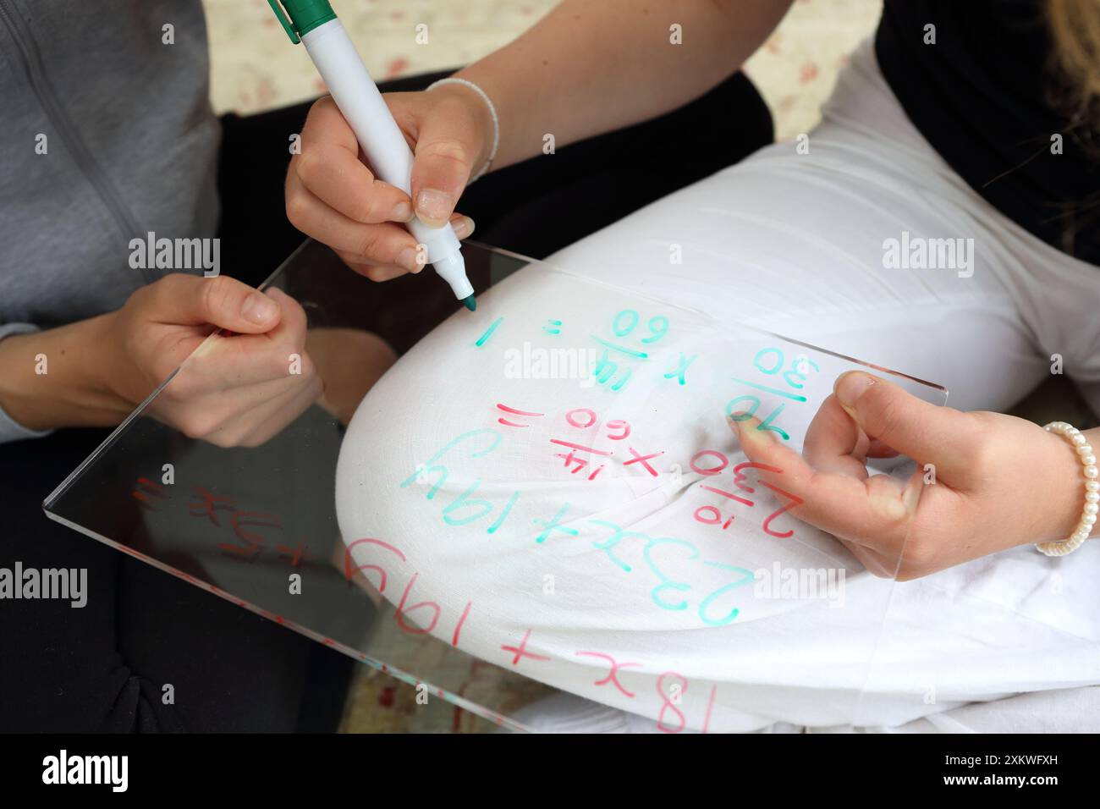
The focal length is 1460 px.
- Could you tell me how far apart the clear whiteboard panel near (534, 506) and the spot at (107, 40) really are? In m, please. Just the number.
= 0.259
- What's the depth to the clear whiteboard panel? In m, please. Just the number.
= 0.518
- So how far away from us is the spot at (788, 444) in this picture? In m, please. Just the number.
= 0.516
